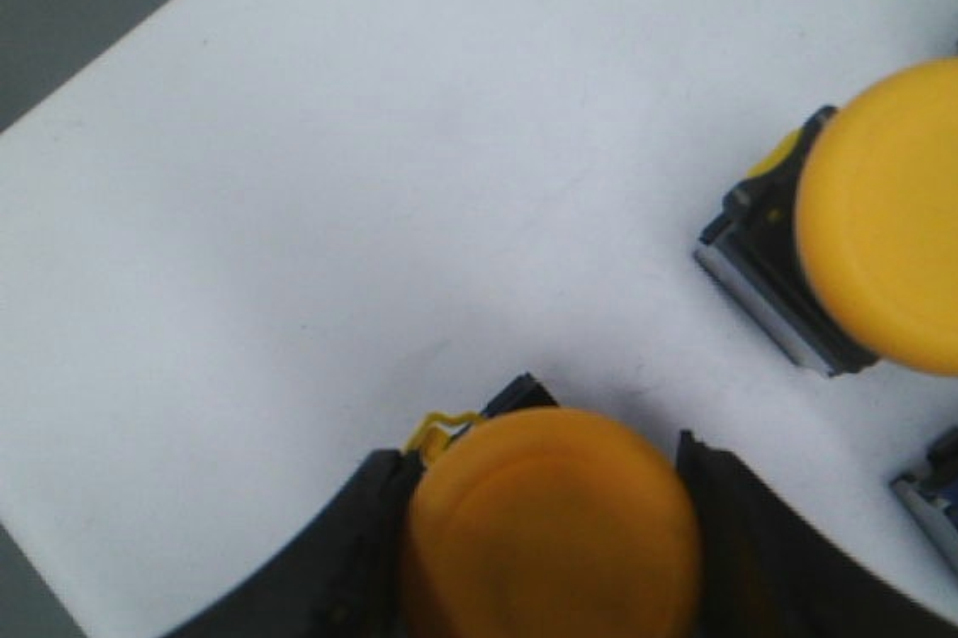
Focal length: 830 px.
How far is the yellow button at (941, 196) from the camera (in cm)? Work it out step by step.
Physical size ~ 3.7 cm
Edge pixels: (941, 60), (941, 372)
Size in pixels = 372 - 60 = 312 px
Depth = focal length * physical size / size in pixels = 830 * 3.7 / 312 = 9.8 cm
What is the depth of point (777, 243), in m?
0.14
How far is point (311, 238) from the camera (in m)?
0.18
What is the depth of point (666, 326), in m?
0.17
